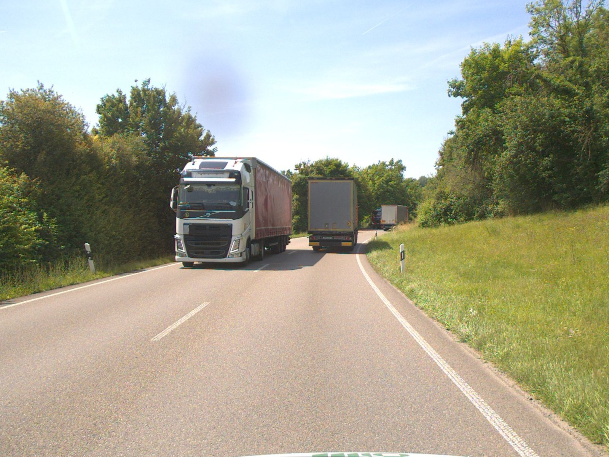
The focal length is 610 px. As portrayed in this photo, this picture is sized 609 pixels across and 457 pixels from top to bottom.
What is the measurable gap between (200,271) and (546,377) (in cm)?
1595

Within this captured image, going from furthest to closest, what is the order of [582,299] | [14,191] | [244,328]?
[14,191] → [582,299] → [244,328]

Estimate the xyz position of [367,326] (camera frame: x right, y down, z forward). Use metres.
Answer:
(0.98, 1.47, 9.60)

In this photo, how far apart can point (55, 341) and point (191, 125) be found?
27.1m

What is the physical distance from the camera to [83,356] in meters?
7.39

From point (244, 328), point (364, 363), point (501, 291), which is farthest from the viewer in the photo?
point (501, 291)

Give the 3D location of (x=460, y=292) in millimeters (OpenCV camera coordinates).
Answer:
(3337, 1308, 13031)

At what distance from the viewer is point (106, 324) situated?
9.73m

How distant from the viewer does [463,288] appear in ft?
44.5

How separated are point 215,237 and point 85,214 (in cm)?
462

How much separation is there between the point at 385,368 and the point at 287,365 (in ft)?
3.56

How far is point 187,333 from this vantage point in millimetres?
8846

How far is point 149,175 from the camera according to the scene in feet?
99.5

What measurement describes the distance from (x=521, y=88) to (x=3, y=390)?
41904 millimetres

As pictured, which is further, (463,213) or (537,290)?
(463,213)

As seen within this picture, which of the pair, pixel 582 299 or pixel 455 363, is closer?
pixel 455 363

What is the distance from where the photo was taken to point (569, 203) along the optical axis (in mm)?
39553

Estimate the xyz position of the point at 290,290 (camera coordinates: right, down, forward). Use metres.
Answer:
(-0.34, 1.42, 14.71)

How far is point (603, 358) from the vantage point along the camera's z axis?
684cm

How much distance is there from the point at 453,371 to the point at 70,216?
1740 centimetres

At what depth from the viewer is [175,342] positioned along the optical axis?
8.16 m

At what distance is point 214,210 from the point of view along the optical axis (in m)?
22.7

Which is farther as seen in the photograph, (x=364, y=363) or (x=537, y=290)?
(x=537, y=290)
